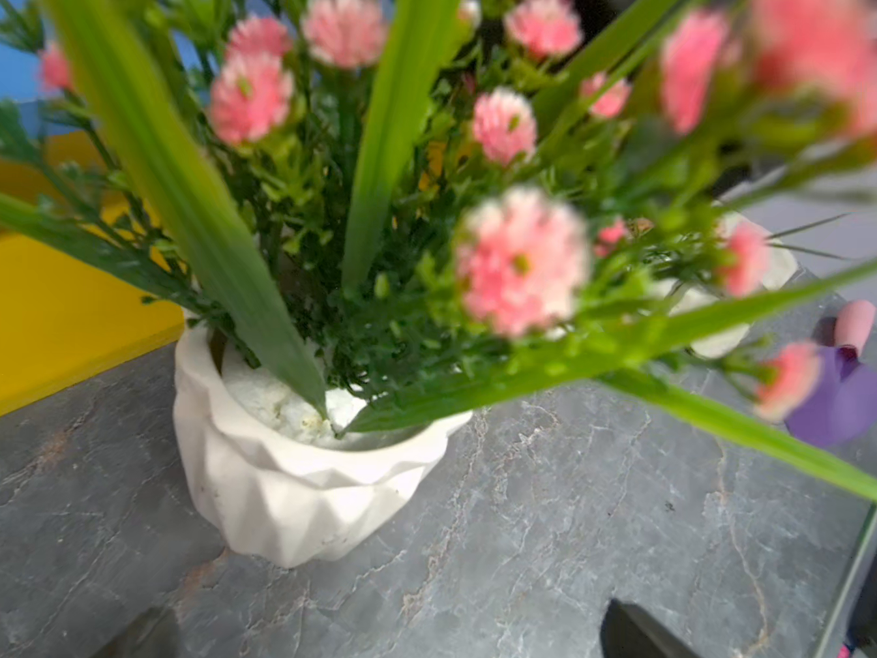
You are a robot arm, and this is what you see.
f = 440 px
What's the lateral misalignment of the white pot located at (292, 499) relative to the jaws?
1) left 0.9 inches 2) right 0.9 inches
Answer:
1) left 0.9 inches
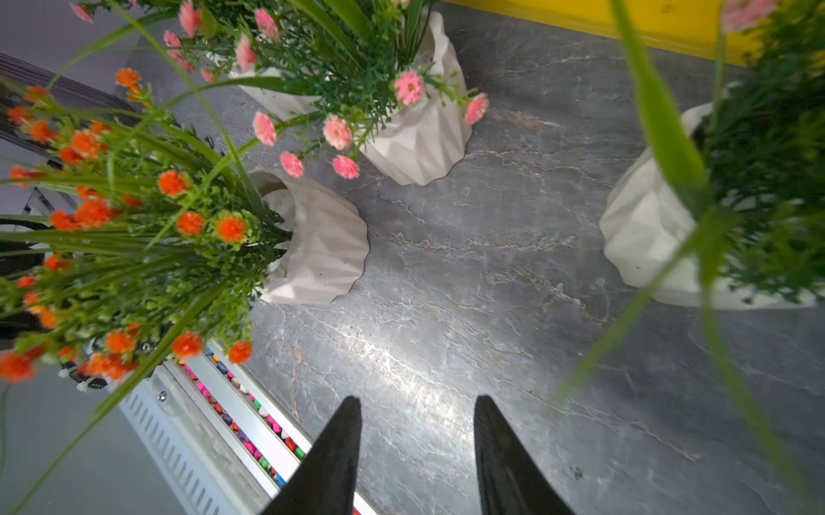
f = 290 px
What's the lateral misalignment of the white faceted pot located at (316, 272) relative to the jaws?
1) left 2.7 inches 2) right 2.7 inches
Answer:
1) left 2.7 inches
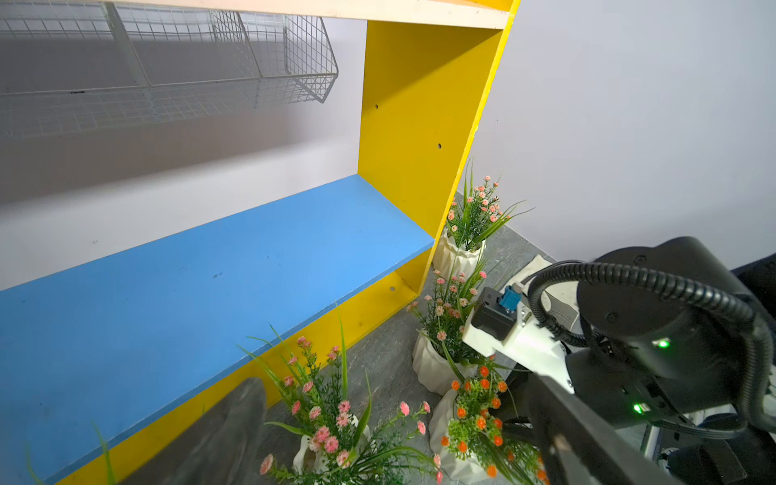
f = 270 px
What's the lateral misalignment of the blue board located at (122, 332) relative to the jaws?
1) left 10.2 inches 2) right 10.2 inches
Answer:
1) left 10.2 inches
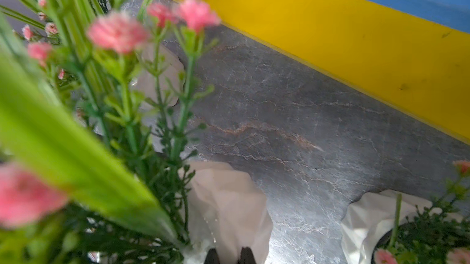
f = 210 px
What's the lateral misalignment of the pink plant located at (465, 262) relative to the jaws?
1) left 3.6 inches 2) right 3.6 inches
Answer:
2) right 3.6 inches
